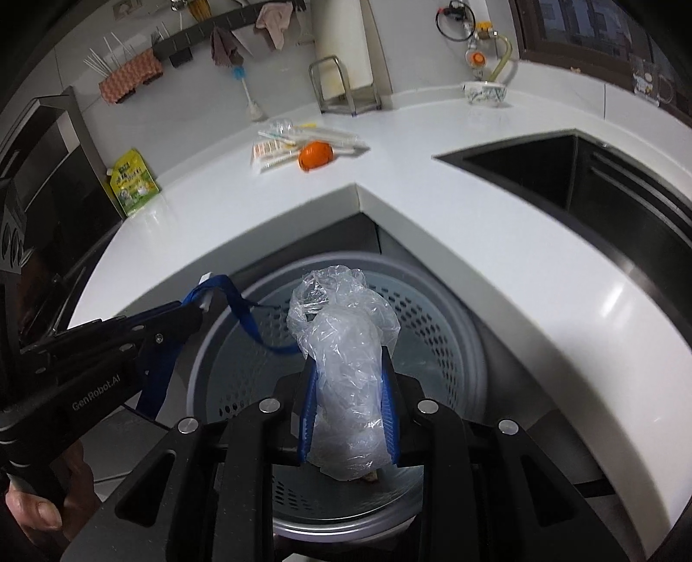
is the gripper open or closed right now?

it's closed around a crumpled clear plastic bag.

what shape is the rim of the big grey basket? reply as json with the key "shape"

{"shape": "round"}

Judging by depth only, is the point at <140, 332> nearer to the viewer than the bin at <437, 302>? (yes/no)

yes

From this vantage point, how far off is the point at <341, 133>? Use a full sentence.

Relative to the camera, the point at <341, 133> sits at a depth of 0.323 metres.

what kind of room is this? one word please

kitchen

